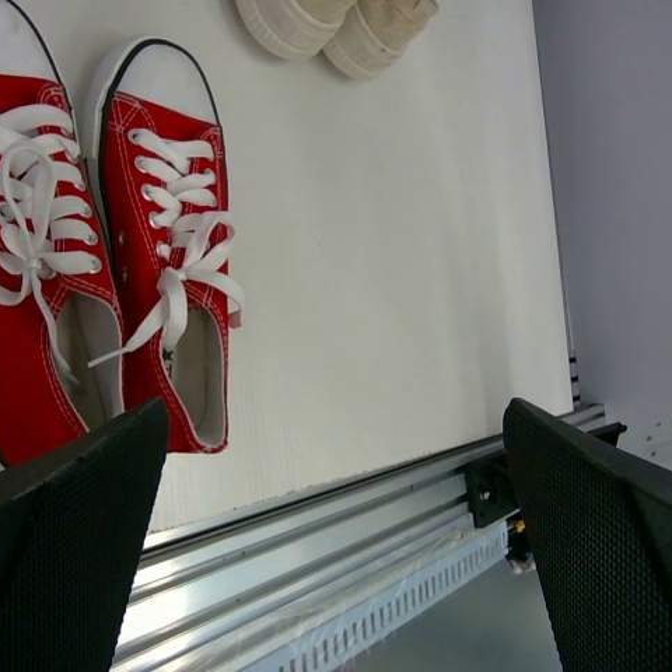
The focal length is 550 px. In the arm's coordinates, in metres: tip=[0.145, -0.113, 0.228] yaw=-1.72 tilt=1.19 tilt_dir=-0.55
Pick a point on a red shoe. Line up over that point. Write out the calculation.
Red shoe: at (151, 129)
Going straight down, the gripper lands at: (59, 413)
Offset right in the image ≈ 0.021 m
Offset up in the image ≈ 0.157 m
Image right, in the arm's axes = (cos(yaw), sin(yaw)) = (cos(-1.72), sin(-1.72)) = (-0.149, -0.989)
Image up, in the arm's axes = (-sin(yaw), cos(yaw)) = (0.989, -0.149)
Move = offset right × image right + offset up × image up = 0.021 × (-0.149, -0.989) + 0.157 × (0.989, -0.149) = (0.152, -0.044) m
Goal = tip + move = (0.145, -0.113) + (0.152, -0.044) = (0.297, -0.157) m
Length of the move = √(0.152² + (-0.044)²) = 0.158 m
Lined up already (within 0.02 m)? 0.158 ≥ 0.02, so no
